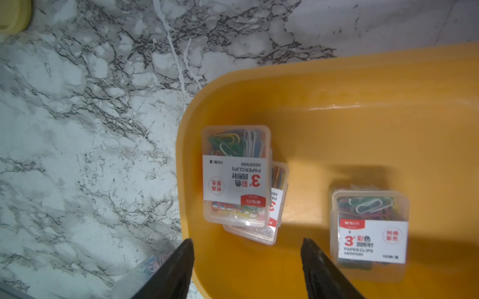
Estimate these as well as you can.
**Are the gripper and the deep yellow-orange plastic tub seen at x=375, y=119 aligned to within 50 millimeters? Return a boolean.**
false

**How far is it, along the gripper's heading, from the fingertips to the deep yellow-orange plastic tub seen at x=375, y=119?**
about 6.7 centimeters

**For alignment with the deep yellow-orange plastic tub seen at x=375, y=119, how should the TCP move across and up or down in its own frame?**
right by 10.3 centimeters and up by 5.0 centimeters

